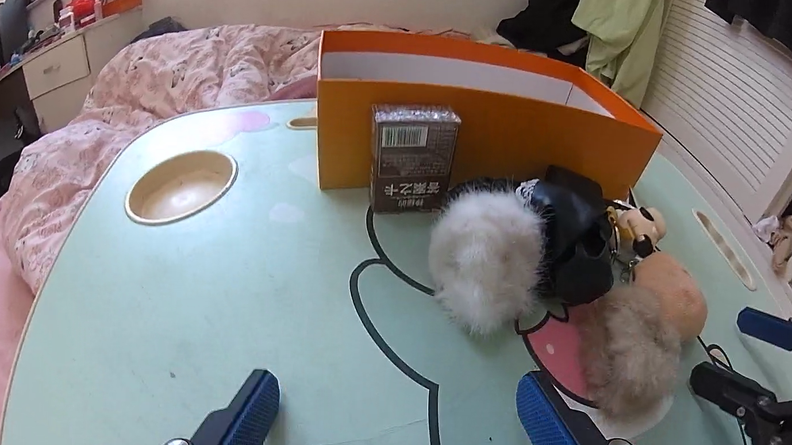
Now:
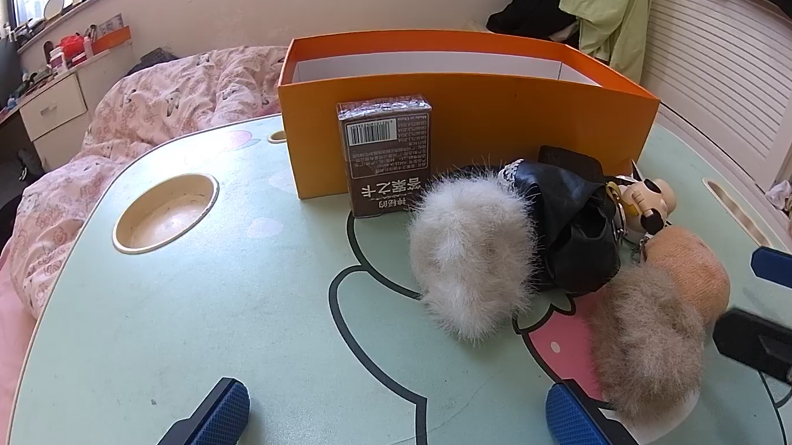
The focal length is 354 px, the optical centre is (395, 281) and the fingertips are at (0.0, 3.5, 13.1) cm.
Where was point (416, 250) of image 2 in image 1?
[435, 251]
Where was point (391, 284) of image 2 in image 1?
[407, 279]
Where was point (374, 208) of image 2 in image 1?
[393, 205]
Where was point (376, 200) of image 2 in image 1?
[397, 199]
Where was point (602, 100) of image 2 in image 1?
[613, 131]
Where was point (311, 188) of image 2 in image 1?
[334, 179]
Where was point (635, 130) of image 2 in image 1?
[637, 159]
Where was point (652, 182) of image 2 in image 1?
[646, 211]
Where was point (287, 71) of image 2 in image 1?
[321, 64]
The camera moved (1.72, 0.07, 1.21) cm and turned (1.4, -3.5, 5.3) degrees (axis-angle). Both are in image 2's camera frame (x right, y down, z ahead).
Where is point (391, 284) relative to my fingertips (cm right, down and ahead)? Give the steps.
Same point in image 1: (407, 279)
Lens distortion: small
Corrected for the turn = (407, 279) rotated by (-1.4, 3.5, -5.3) degrees = (429, 286)
Disparity in x = 429 - 391 = 38 px
Pixels from centre = 429 - 395 = 34 px
Depth = (focal length * move right - pixels from centre * move ahead) / disparity = (354 * 1.72 - 34 * 1.21) / 38 = (608.88 - 41.14) / 38 = 567.74 / 38 = 14.9 cm
Right of the camera = (x - centre x) * depth / focal length = (391 - 395) * 14.9 / 354 = -0.2 cm
Down from the camera = (y - centre y) * depth / focal length = (284 - 281) * 14.9 / 354 = 0.1 cm
From the fingertips = (right, down, depth) - fingertips = (-0.2, 0.1, 14.9) - (0.0, 3.5, 13.1) = (-0.2, -3.4, 1.8) cm
Is that point where the fingertips would close? no
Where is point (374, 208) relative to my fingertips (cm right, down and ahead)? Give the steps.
Same point in image 1: (393, 205)
Lens distortion: small
Corrected for the turn = (393, 205) rotated by (-1.4, 3.5, -5.3) degrees = (408, 213)
Disparity in x = 408 - 374 = 34 px
Pixels from centre = 408 - 395 = 13 px
Depth = (focal length * move right - pixels from centre * move ahead) / disparity = (354 * 1.72 - 13 * 1.21) / 34 = (608.88 - 15.73) / 34 = 593.15 / 34 = 17.4 cm
Right of the camera = (x - centre x) * depth / focal length = (374 - 395) * 17.4 / 354 = -1.0 cm
Down from the camera = (y - centre y) * depth / focal length = (208 - 281) * 17.4 / 354 = -3.6 cm
From the fingertips = (right, down, depth) - fingertips = (-1.0, -3.6, 17.4) - (0.0, 3.5, 13.1) = (-1.0, -7.1, 4.3) cm
Is that point where the fingertips would close? no
